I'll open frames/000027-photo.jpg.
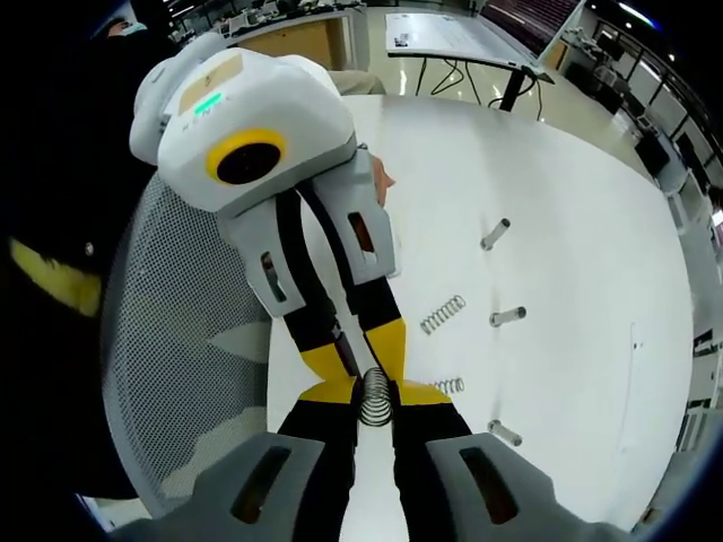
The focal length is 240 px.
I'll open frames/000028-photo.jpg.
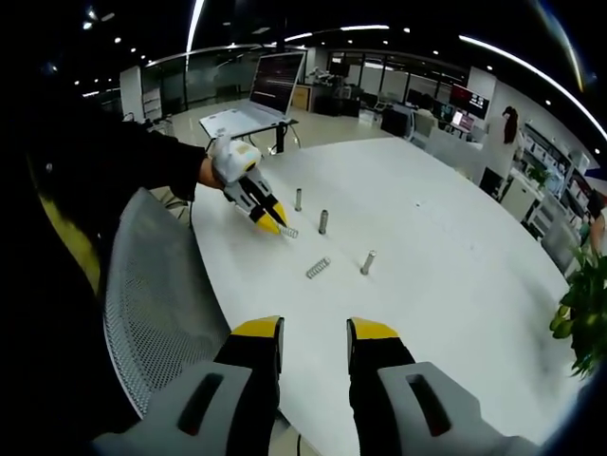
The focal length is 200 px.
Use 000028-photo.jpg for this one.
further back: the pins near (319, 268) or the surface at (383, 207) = the surface at (383, 207)
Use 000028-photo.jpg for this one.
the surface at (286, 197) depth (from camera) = 52.4cm
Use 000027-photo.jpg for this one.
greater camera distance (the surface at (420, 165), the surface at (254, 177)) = the surface at (420, 165)
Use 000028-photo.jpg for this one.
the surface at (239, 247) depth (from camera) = 39.1cm
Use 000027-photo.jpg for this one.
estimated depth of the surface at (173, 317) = 17.9cm
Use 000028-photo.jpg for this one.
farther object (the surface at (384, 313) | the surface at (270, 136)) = the surface at (270, 136)
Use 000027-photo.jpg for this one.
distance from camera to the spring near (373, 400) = 10.2cm
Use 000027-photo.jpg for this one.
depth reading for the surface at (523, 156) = 31.7cm
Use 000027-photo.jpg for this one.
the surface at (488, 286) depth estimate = 25.5cm
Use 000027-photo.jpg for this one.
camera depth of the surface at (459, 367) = 23.1cm
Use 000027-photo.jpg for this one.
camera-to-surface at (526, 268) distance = 25.9cm
